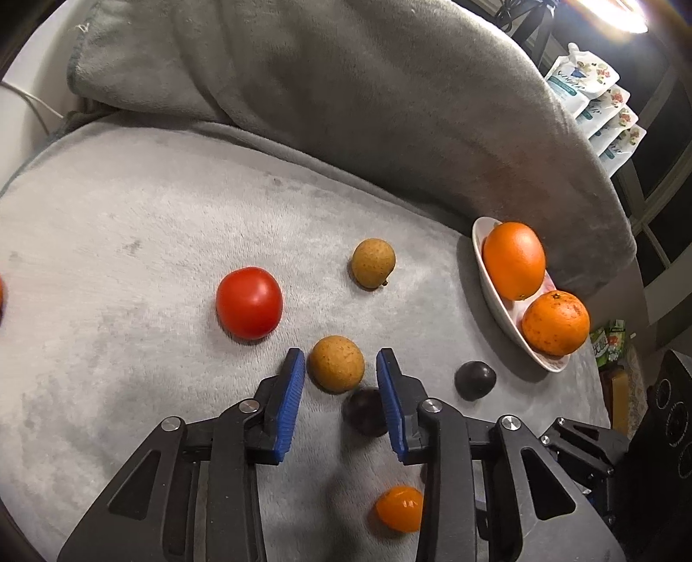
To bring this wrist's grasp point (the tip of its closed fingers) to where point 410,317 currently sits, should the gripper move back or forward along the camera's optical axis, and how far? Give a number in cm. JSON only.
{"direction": "forward", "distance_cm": 4.0}

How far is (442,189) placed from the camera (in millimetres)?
232

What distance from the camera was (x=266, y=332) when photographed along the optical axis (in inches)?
4.52

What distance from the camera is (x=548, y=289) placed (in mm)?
262

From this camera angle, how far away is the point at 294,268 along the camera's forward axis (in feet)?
0.499

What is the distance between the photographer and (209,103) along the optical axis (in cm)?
16.9

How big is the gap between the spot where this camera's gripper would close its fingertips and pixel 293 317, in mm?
32

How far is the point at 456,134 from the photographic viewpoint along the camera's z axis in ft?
0.583

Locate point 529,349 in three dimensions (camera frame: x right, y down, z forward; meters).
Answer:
(0.144, 0.048, 0.163)

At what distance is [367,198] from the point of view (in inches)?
8.78

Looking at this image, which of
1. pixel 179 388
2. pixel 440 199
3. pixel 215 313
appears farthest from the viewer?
pixel 440 199

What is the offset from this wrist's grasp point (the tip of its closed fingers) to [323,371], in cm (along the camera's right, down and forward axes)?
(-0.8, 0.3, -1.6)

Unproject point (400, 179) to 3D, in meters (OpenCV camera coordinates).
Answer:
(0.056, -0.102, 0.232)

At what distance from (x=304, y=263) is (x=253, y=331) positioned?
59 mm

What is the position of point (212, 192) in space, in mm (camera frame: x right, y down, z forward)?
(-86, -63, 155)

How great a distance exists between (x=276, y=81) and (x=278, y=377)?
0.206m

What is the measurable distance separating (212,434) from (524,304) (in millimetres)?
308

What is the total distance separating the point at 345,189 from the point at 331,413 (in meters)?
0.175

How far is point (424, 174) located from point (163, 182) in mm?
214

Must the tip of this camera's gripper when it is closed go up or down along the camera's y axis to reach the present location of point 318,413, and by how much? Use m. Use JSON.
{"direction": "down", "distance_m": 0.024}

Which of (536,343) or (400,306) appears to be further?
(536,343)

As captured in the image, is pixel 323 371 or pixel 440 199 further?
pixel 440 199

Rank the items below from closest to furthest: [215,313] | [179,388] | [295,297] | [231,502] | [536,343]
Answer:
1. [231,502]
2. [179,388]
3. [215,313]
4. [295,297]
5. [536,343]

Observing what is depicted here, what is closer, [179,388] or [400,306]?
[179,388]

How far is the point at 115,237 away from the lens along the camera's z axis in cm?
10.9

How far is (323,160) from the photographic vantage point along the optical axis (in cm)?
22.5

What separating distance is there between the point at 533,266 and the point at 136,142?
1.167 ft
